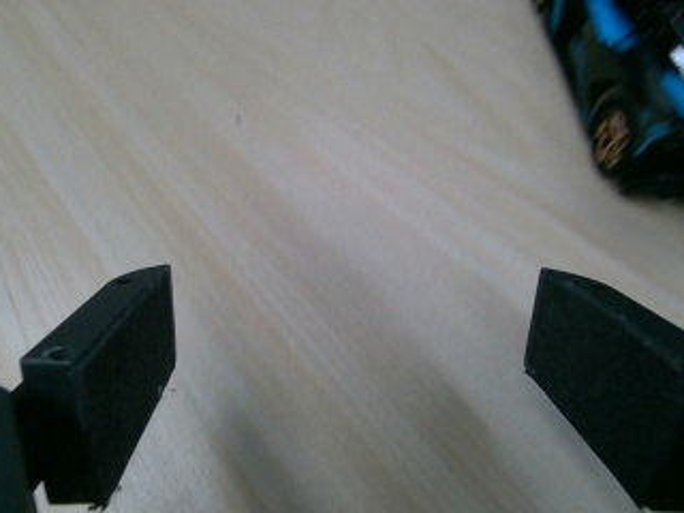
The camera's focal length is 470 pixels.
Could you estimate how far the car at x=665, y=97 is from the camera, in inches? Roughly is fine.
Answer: 5
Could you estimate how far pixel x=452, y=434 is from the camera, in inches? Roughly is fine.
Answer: 5
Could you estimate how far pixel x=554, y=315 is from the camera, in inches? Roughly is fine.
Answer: 3
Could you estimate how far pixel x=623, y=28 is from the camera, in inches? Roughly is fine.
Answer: 6
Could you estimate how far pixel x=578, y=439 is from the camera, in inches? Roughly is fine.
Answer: 5
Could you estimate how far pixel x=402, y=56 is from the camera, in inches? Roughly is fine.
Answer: 7
